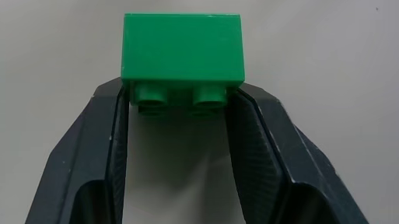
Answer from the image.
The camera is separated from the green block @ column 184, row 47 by 8.4 cm.
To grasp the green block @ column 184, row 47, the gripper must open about 3.3 cm.
